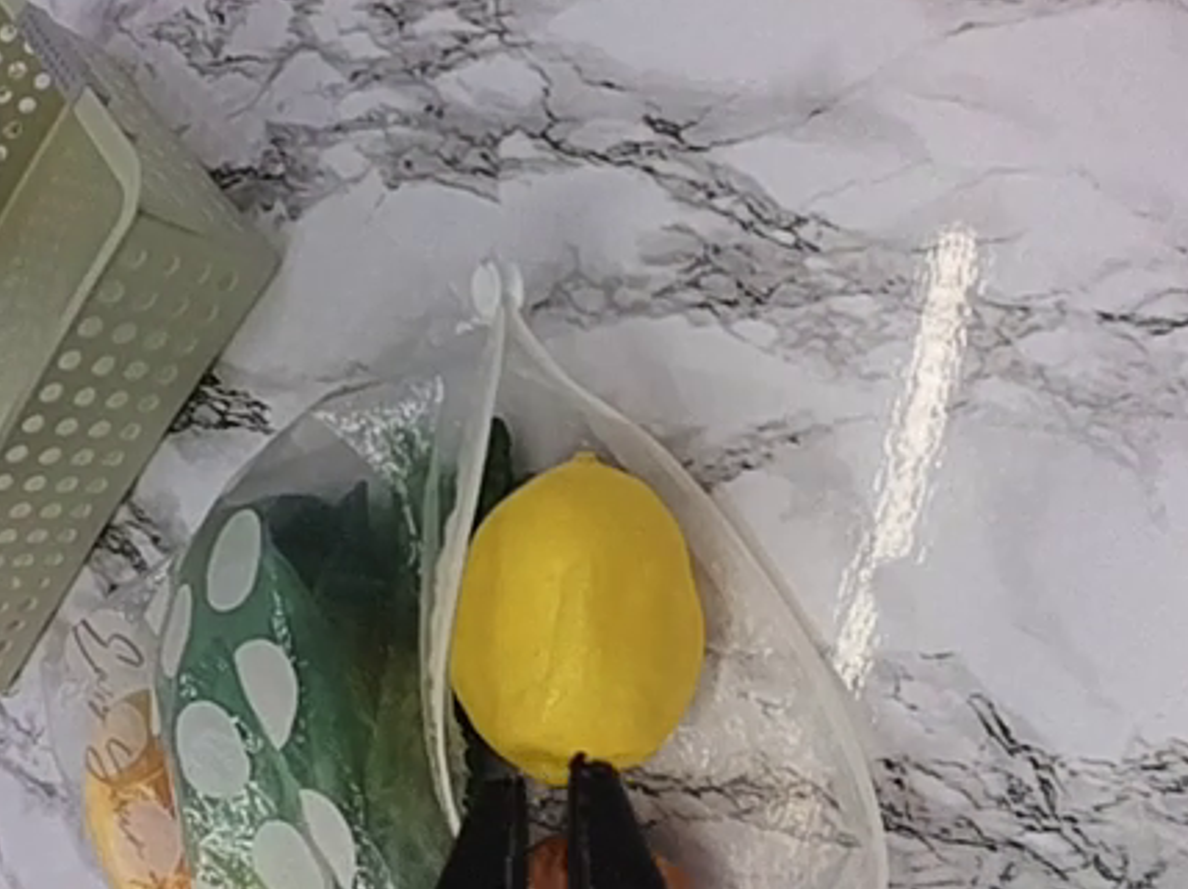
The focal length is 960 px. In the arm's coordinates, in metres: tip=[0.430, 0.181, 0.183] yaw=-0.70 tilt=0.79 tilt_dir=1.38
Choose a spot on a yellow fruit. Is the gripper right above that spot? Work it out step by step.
Yellow fruit: pixel (580, 627)
Spot straight below the gripper: (809, 636)
Offset right in the picture ≈ -0.045 m
Offset up in the picture ≈ 0.009 m
Picture right, in the arm's axes = (cos(yaw), sin(yaw)) = (cos(-0.70), sin(-0.70)) = (0.765, -0.644)
Picture up, in the arm's axes = (-sin(yaw), cos(yaw)) = (0.644, 0.765)
Move = offset right × picture right + offset up × picture up = -0.045 × (0.765, -0.644) + 0.009 × (0.644, 0.765) = (-0.029, 0.036) m
New position = tip + move = (0.430, 0.181) + (-0.029, 0.036) = (0.401, 0.217) m
Distance to move = √((-0.029)² + 0.036²) = 0.046 m
Lined up (within 0.02 m)? 0.046 ≥ 0.02, so no
